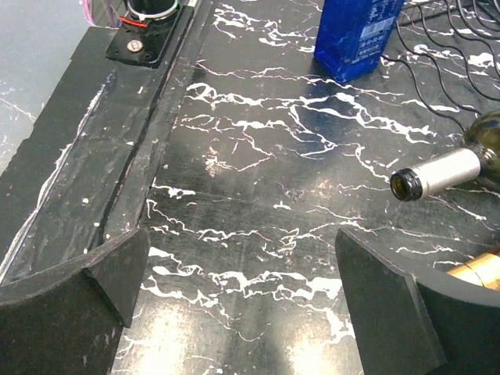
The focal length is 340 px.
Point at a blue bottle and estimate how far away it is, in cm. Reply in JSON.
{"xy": [356, 25], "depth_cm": 34.2}
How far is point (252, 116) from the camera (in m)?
0.383
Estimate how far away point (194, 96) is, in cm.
39.7
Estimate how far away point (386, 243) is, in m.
0.314
